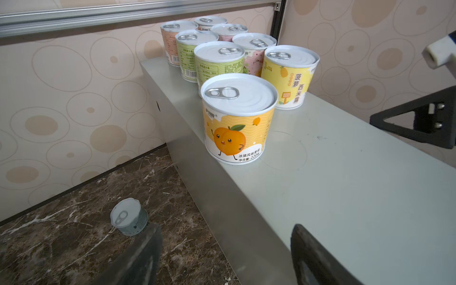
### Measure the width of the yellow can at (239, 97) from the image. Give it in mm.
That'd be about 65mm.

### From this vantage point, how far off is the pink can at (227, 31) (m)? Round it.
I'd say 0.31m.

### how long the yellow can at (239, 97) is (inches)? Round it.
Approximately 4in.

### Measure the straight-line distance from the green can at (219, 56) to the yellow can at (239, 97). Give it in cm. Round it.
Roughly 10cm.

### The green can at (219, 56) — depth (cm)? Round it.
I'd say 22cm.

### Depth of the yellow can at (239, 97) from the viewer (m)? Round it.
0.15m or so.

